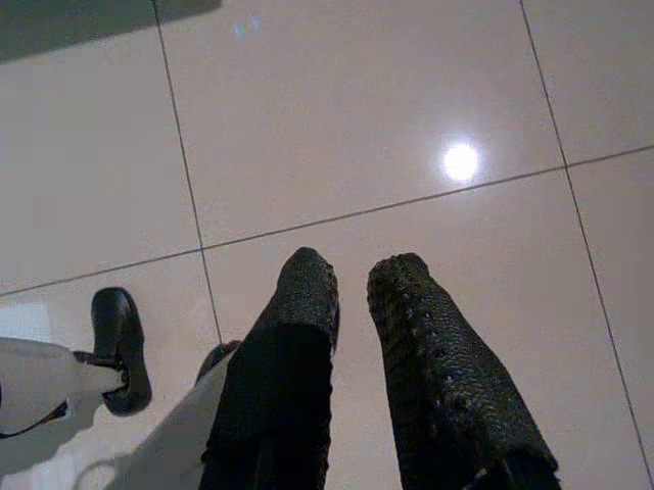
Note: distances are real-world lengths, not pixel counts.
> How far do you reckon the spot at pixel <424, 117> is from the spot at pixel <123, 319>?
55.4cm
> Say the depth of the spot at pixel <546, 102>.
66.3cm
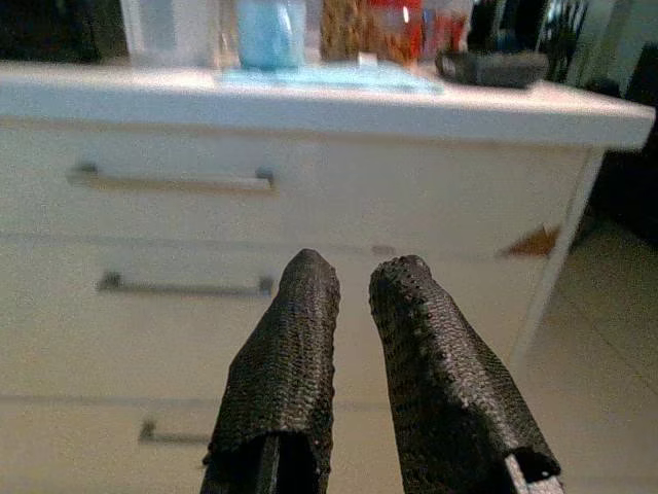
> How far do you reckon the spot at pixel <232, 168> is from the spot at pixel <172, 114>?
7.3cm
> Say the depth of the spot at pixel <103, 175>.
41.0cm
